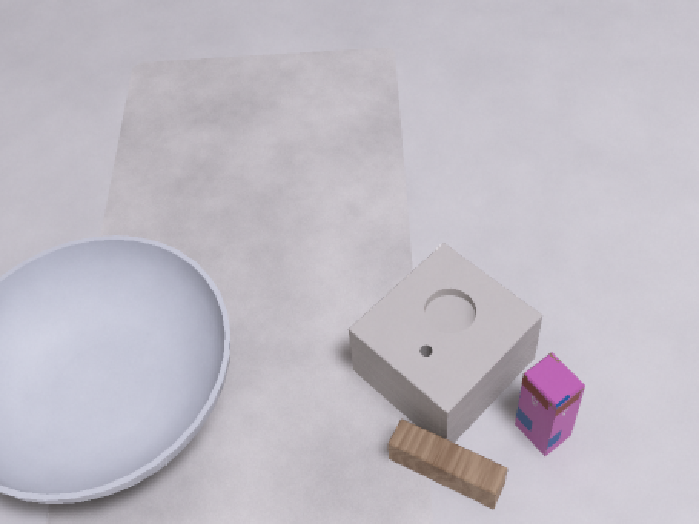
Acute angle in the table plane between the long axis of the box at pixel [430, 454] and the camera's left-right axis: 28°
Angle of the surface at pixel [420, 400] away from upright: 1°
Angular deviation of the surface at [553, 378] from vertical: 90°
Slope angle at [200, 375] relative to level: 38°
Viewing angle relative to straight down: 35°
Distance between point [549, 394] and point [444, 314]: 0.078 m
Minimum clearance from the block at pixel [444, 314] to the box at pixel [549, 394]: 0.017 m
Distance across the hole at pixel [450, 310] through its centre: 0.028 m
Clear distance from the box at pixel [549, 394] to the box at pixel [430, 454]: 0.026 m
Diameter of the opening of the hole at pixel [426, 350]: 0.007 m
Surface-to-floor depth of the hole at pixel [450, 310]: 0.007 m
